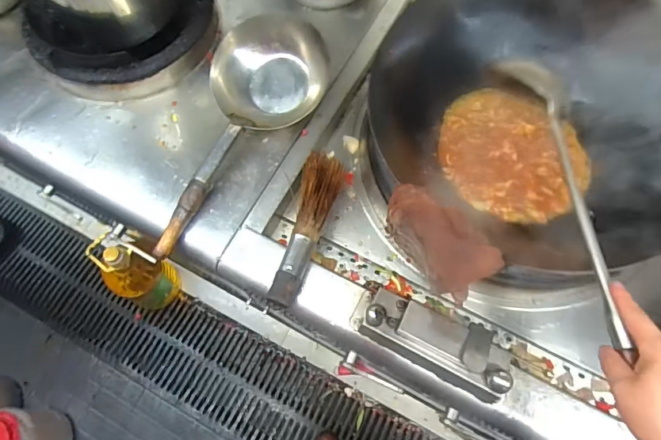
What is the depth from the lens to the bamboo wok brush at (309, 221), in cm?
69.2
